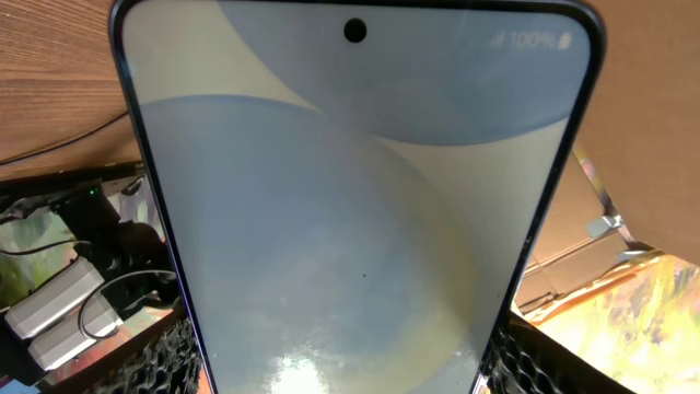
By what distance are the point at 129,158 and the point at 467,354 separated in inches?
24.98

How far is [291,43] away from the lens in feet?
0.18

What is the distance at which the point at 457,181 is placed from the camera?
0.216ft

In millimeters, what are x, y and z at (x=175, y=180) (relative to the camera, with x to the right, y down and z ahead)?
(-34, -3, 68)

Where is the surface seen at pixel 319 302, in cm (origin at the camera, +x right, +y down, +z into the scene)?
(-0.7, 2.4, 8.1)

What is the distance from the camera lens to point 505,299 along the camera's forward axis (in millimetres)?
79

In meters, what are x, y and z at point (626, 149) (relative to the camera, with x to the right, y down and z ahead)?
(0.536, -0.094, 0.685)

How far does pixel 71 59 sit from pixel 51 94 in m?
0.05

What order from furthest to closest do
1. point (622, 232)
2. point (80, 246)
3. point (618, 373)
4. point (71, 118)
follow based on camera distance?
1. point (618, 373)
2. point (622, 232)
3. point (80, 246)
4. point (71, 118)

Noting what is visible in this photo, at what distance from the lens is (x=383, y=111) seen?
60mm

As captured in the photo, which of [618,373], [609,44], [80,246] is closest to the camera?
[80,246]

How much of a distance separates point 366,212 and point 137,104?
0.05 meters

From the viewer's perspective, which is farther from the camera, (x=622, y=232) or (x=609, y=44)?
(x=622, y=232)

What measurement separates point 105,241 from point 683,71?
797mm

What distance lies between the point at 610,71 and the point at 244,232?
0.72m

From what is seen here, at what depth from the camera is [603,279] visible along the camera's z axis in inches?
38.43

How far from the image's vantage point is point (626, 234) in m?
0.94

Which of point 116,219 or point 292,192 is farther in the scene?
point 116,219

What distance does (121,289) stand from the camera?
493 mm

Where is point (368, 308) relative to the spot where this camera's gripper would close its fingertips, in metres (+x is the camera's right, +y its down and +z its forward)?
(0.005, -0.008, -0.014)

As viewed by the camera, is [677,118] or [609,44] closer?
[677,118]

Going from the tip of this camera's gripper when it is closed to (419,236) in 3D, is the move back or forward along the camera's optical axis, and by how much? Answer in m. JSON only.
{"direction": "back", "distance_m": 0.023}

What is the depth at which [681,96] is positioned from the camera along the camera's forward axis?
1.577 feet

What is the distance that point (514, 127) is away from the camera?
60 mm

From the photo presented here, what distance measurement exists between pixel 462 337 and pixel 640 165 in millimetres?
798

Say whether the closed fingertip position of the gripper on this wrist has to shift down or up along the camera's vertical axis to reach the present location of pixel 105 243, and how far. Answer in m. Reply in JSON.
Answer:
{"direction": "down", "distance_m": 0.029}

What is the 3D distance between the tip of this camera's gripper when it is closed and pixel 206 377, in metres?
0.04
